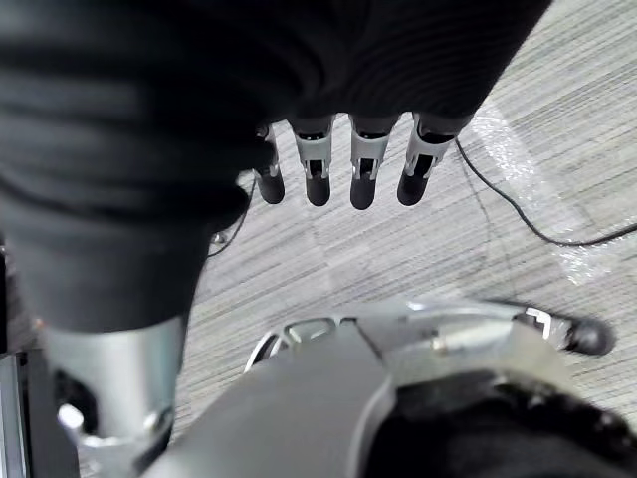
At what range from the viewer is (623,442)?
0.158 metres

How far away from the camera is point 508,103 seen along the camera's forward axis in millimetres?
597

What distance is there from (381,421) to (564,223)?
59.6 cm

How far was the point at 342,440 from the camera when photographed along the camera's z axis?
10.4 centimetres

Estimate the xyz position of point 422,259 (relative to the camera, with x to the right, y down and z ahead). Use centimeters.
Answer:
(21.8, 1.7, 58.3)

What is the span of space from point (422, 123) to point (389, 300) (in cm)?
50.9

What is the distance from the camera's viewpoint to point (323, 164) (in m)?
0.163

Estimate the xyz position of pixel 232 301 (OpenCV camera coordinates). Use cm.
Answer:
(-18.2, 11.9, 70.4)

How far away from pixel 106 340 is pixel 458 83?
101 mm

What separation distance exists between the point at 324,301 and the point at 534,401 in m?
0.480

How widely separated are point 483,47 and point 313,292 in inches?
23.20

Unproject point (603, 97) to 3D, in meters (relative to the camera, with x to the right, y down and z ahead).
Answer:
(0.532, -0.278, 0.533)

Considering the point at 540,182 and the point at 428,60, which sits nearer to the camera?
the point at 428,60

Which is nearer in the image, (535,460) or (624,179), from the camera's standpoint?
(535,460)

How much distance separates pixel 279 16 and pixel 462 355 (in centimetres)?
23.0

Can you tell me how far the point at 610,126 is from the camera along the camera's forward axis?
20.68 inches

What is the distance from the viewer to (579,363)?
481 mm

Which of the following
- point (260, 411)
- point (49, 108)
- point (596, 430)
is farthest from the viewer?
point (596, 430)

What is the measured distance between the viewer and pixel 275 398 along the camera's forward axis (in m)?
0.115

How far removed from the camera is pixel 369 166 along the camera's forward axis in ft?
0.521

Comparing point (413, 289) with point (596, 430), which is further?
point (413, 289)

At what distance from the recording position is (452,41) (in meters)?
0.066

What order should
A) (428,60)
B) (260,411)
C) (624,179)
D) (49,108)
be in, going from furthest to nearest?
(624,179) → (260,411) → (428,60) → (49,108)
